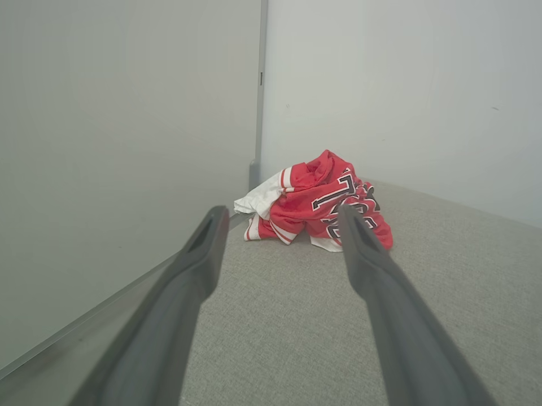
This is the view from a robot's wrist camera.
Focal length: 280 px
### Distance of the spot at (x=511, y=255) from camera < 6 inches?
No.

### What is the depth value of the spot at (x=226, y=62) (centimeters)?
~68.6 centimeters.

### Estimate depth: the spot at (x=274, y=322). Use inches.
~10.5 inches.

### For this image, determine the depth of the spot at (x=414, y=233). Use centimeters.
~36.9 centimeters.

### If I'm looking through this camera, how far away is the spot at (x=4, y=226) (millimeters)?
~435 millimeters.

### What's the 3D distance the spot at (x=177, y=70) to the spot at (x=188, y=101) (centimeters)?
~6.9 centimeters.

